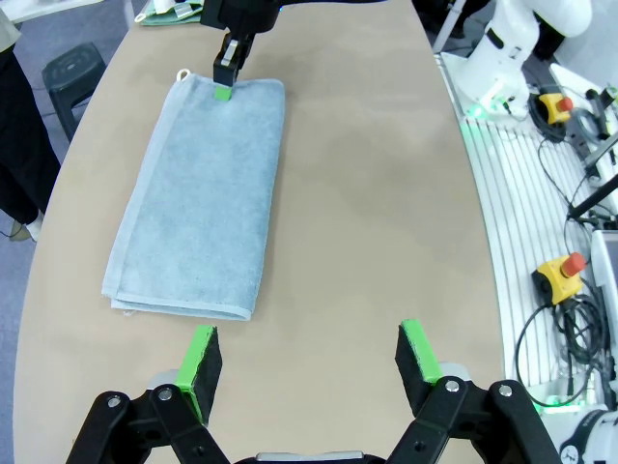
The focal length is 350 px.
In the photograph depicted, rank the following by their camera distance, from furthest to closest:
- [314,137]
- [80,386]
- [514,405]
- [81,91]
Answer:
[81,91]
[314,137]
[80,386]
[514,405]

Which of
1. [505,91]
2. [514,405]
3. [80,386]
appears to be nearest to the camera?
[514,405]

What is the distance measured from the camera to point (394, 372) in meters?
0.358

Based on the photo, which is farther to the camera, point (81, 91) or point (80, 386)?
point (81, 91)

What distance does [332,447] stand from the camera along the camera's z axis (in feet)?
1.050

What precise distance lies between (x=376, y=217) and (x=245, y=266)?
0.561 feet

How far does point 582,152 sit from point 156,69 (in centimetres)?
106.1

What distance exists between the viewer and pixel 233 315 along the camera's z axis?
36.0 cm

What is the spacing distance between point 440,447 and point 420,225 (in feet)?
1.251

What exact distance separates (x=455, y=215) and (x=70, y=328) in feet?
1.663

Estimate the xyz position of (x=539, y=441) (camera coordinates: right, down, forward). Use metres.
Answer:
(0.064, 0.055, 0.069)

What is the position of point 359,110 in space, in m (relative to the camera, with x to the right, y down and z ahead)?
(0.078, -0.193, 0.500)

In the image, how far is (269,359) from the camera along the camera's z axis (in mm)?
350

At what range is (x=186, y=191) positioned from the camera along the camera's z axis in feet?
1.348

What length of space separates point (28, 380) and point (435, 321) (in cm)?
49.3

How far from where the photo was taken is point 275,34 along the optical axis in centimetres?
55.5

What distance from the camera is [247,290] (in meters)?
0.370

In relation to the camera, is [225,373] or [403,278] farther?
[403,278]

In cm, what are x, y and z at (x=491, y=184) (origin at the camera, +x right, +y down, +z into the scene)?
(38.5, -11.5, 66.1)

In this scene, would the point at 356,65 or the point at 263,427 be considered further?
the point at 356,65

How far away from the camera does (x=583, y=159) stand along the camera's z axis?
2.478 ft

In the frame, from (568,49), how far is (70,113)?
368.6 cm

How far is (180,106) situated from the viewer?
46.3 cm
